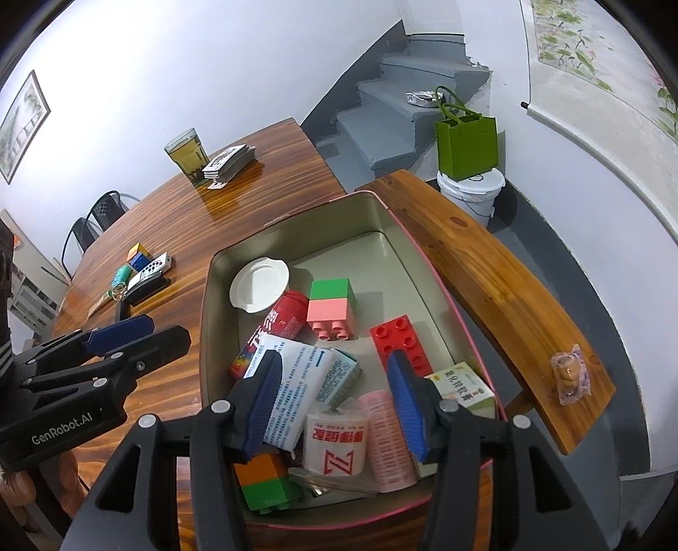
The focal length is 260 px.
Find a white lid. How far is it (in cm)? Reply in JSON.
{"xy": [259, 284], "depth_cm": 25.2}
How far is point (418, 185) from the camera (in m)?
0.799
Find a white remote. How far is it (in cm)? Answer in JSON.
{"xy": [163, 262], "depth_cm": 35.5}
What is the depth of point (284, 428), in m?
0.147
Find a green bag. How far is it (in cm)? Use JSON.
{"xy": [467, 138], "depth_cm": 81.1}
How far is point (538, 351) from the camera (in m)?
0.416
